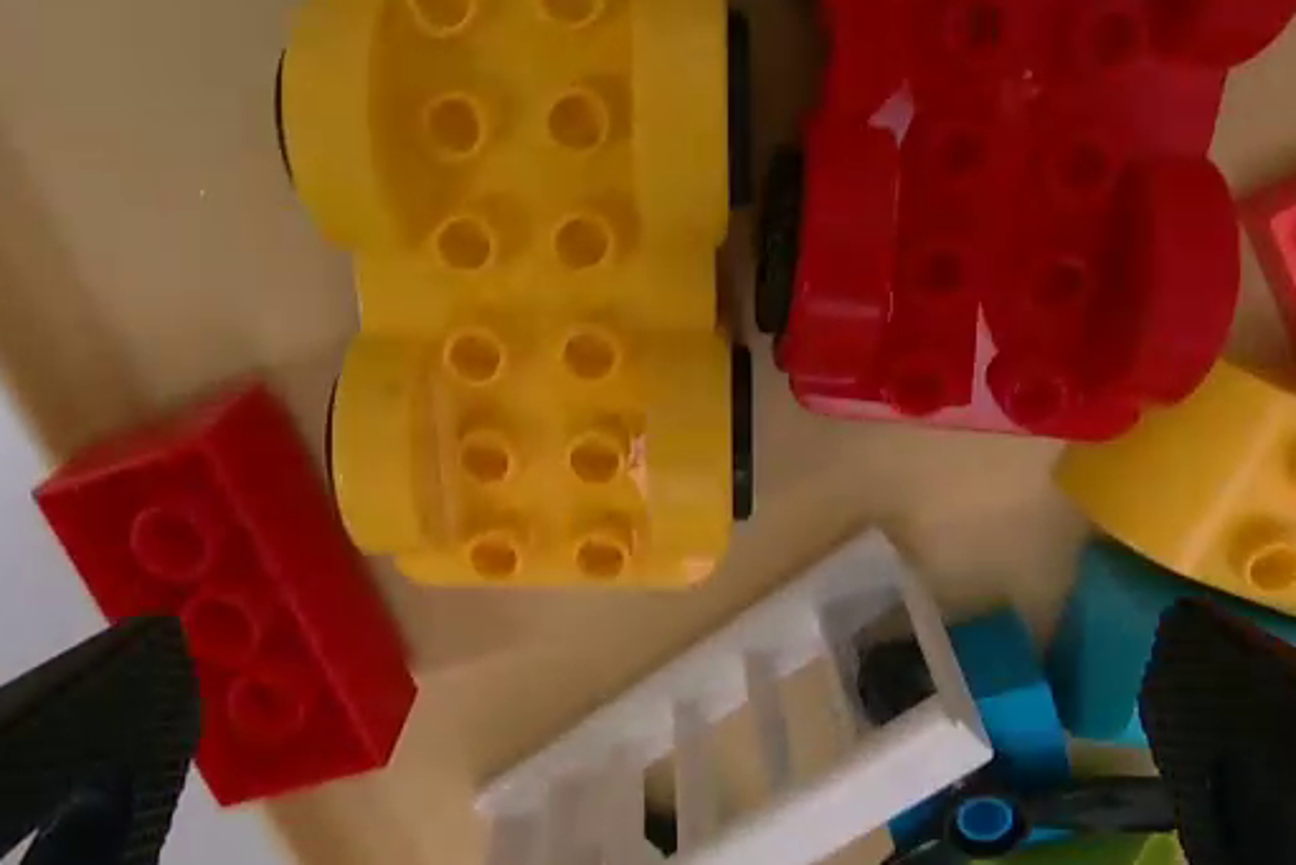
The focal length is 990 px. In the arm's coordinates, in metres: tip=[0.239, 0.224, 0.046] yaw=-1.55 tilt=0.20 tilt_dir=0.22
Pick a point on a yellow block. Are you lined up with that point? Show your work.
Yellow block: at (1259, 493)
Spot straight below the gripper: (685, 476)
Gap right in the picture: about 0.085 m
Gap up in the picture: about -0.008 m
Picture right, in the arm's axes = (cos(yaw), sin(yaw)) = (cos(-1.55), sin(-1.55)) = (0.021, -1.000)
Picture up, in the arm's axes = (-sin(yaw), cos(yaw)) = (1.000, 0.021)
Move = gap right * picture right + gap up * picture up = 0.085 * (0.021, -1.000) + (-0.008) * (1.000, 0.021) = (-0.006, -0.085) m
New position = tip + move = (0.239, 0.224) + (-0.006, -0.085) = (0.233, 0.139) m
Length of the move = sqrt((-0.006)^2 + (-0.085)^2) = 0.085 m
Lined up (within 0.02 m)? 0.085 >= 0.02, so no
